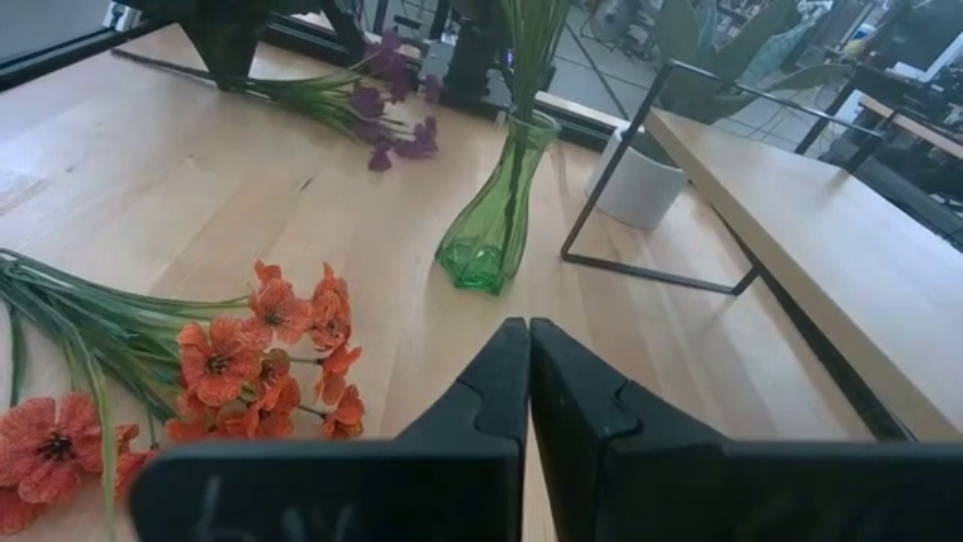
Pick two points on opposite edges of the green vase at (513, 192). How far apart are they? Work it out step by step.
True size ~ 13.4 cm
Opposite edges: (461, 287), (553, 121)
Size in pixels = sqrt((553 - 461)**2 + (287 - 121)**2) = 190 px
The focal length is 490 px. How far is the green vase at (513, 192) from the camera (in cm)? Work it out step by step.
Depth = focal length * true size / size in pixels = 490 * 13.4 / 190 = 34.6 cm
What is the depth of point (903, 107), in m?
3.072
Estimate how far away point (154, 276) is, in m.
0.281
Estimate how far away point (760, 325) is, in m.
0.460
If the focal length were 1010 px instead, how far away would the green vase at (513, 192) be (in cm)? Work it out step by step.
Depth = focal length * true size / size in pixels = 1010 * 13.4 / 190 = 71.2 cm
